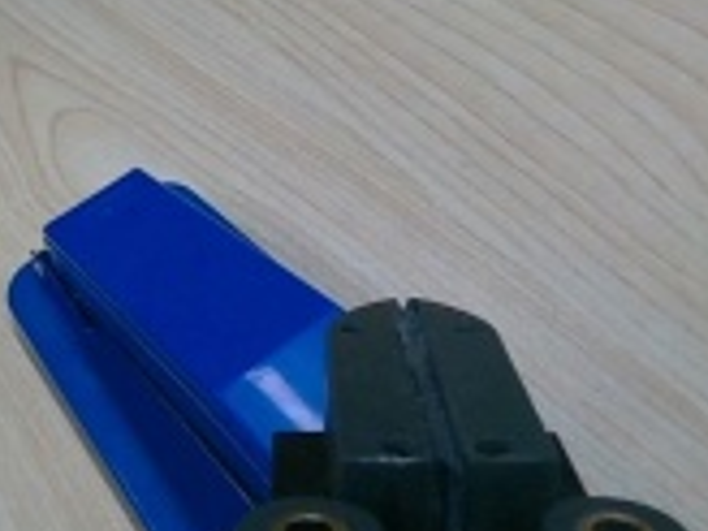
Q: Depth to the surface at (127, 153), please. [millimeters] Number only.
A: 239
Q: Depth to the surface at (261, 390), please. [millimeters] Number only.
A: 146
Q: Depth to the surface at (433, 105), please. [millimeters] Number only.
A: 236
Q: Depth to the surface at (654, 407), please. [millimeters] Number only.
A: 178
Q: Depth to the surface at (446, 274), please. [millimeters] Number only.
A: 204
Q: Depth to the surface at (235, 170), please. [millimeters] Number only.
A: 231
